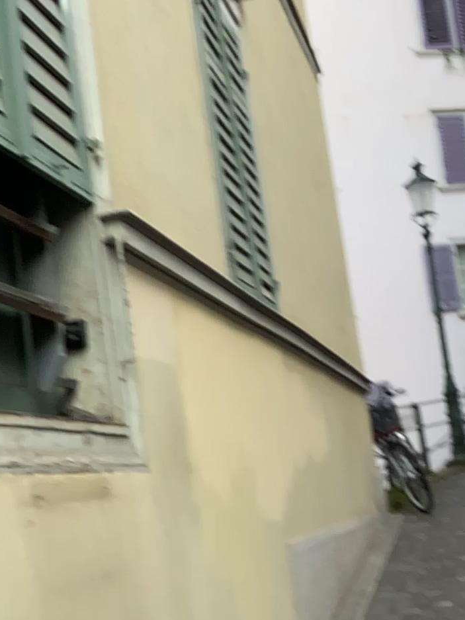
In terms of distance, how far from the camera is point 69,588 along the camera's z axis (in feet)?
8.00

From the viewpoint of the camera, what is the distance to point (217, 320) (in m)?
4.45

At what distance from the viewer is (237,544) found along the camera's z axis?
4064 millimetres

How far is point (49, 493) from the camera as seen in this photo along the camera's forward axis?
2.46 m

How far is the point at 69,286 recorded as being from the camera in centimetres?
317

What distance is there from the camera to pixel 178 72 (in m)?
4.50

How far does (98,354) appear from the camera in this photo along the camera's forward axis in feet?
10.3
